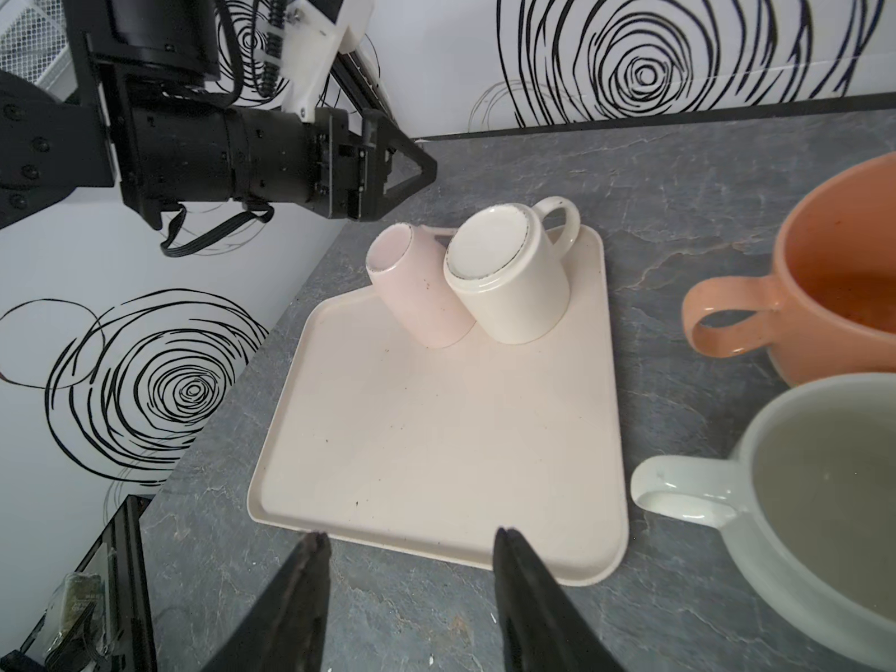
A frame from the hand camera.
If the gripper moved a little to the left in this view, would it get closer to the mug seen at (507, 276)?
a) yes b) no
Answer:
b
After a horizontal flip of this photo, the mug would be on which side of the gripper: left or right?
a) right b) left
Answer:
b
